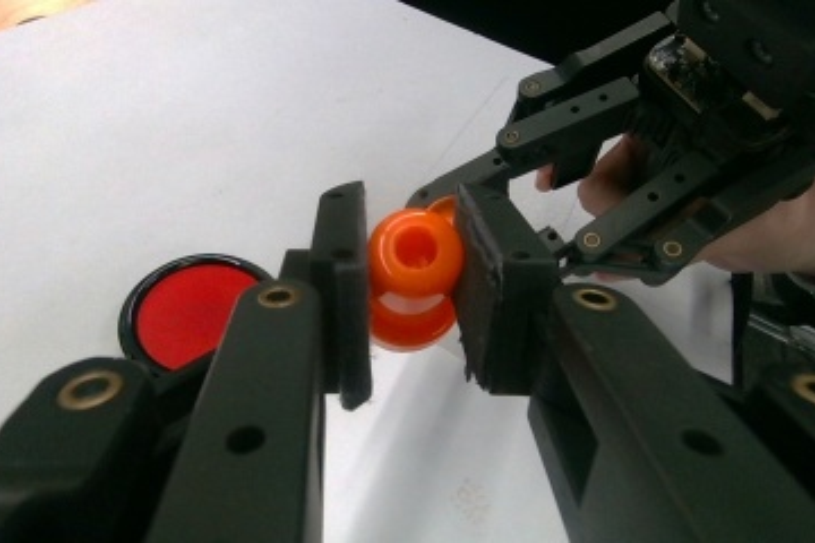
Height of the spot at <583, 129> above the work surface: 11.1 centimeters.
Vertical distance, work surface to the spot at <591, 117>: 11.5 centimeters.
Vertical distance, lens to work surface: 19.4 centimeters.
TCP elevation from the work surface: 11.6 centimeters.
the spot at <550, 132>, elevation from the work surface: 10.9 centimeters.
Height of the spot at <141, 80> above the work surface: 0.0 centimeters.
